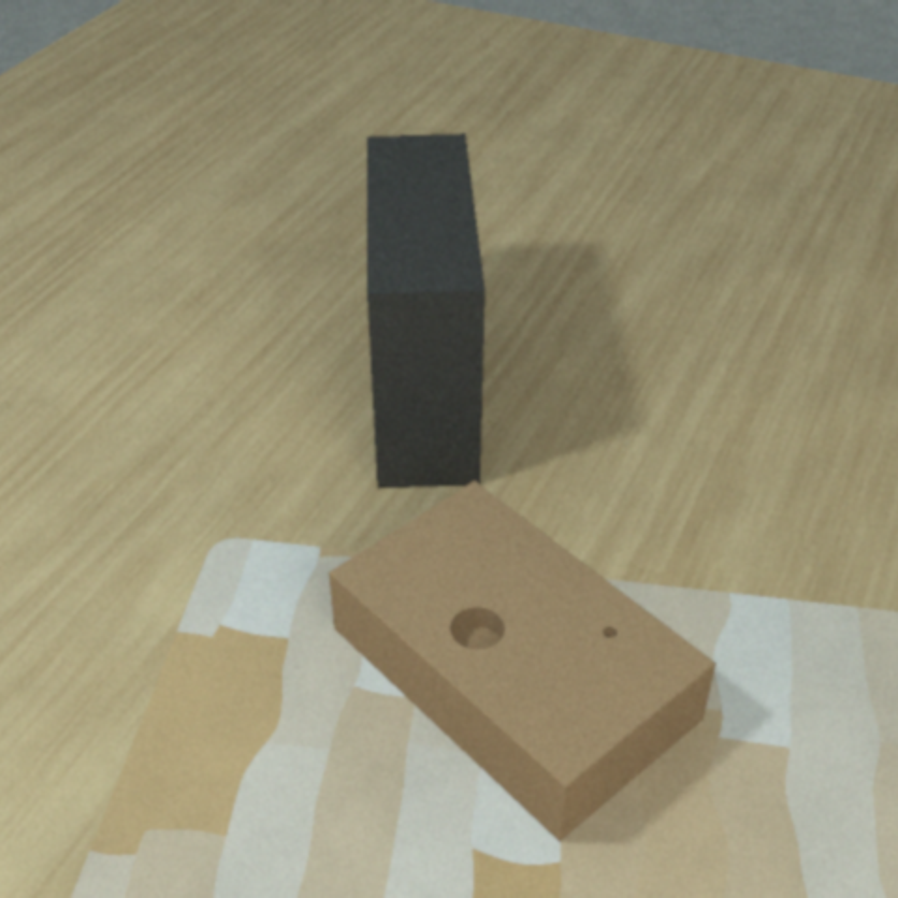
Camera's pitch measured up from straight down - 48°
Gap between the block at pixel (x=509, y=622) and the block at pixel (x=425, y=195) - 34 mm
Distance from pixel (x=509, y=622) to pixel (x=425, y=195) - 205 mm
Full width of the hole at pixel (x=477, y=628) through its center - 21 mm
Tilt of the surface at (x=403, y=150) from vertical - 90°
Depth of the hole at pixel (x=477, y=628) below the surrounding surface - 12 mm
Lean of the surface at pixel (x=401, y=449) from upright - 0°
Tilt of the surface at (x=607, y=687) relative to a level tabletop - 0°
